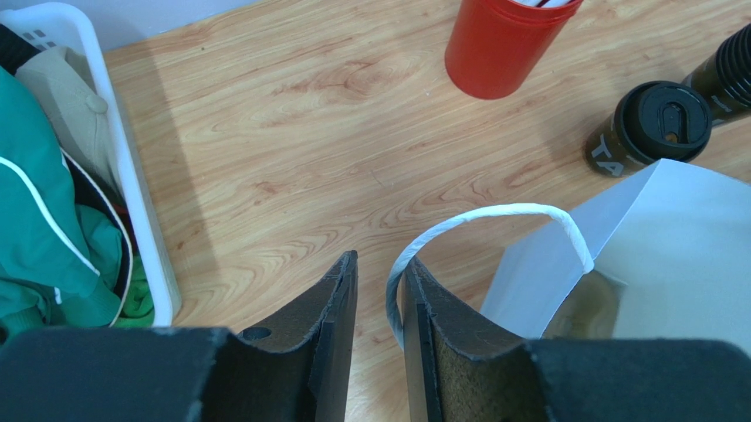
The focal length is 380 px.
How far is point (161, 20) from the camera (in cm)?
45.6
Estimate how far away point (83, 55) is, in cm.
35.8
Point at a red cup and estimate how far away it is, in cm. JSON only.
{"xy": [504, 33], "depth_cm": 35.4}
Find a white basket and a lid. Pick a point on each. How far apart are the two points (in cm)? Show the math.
White basket: pixel (53, 25), depth ≈ 36.5 cm
Lid: pixel (666, 112), depth ≈ 36.0 cm
Difference in the image plane ≈ 59.4 cm
Depth difference = 36.5 − 36.0 = 0.5 cm
Distance = √(difference in the image plane² + depth difference²) = √(59.4² + 0.5²) = 59.4 cm
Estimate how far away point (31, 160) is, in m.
0.277
